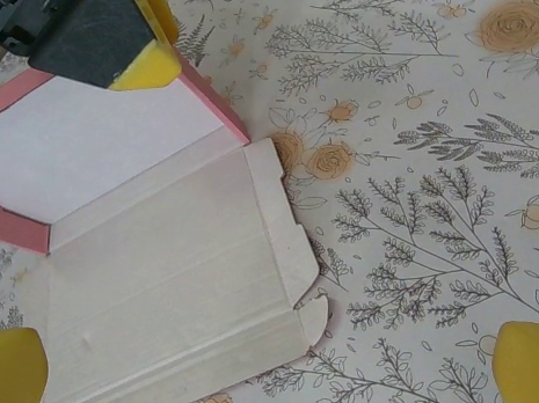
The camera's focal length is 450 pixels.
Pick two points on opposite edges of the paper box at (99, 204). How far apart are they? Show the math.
Physical span ~ 20.6 cm
Edge pixels: (22, 75), (212, 392)
Span in the image = sqrt((212 - 22)**2 + (392 - 75)**2) = 370 px
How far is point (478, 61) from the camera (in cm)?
28.0
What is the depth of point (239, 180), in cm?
32.1
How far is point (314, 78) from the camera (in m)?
0.336
